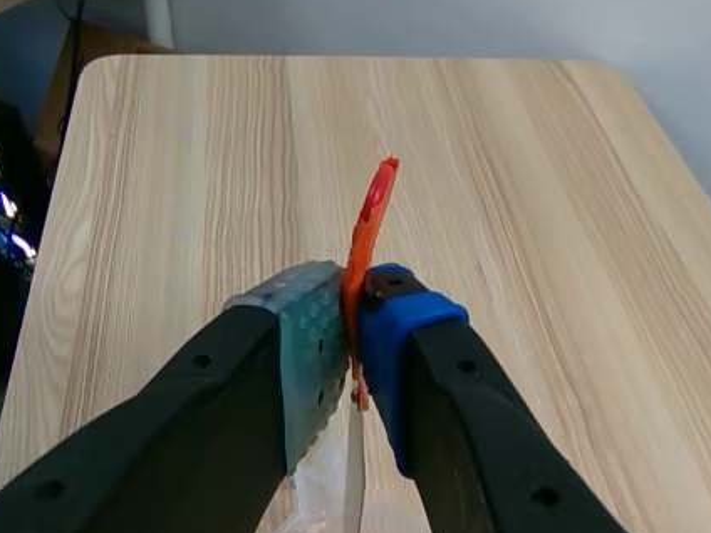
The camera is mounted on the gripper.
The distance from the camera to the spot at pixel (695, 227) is 22.7 in.
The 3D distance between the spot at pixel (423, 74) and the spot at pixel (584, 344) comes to 14.3 in.
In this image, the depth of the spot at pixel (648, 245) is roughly 22.0 in.
